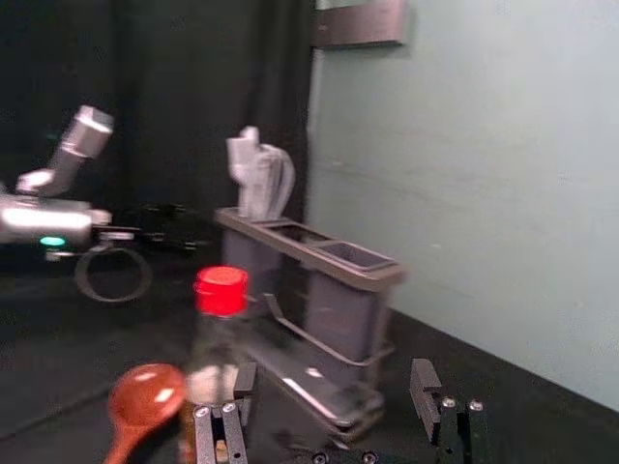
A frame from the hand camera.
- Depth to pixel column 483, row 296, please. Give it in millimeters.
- 815 mm
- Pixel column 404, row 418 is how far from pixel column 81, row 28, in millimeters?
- 877 mm
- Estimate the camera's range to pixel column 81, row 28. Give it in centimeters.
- 73.9 cm
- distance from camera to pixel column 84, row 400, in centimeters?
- 35.8 cm
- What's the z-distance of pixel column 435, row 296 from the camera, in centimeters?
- 89.1 cm
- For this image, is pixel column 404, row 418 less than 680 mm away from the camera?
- yep
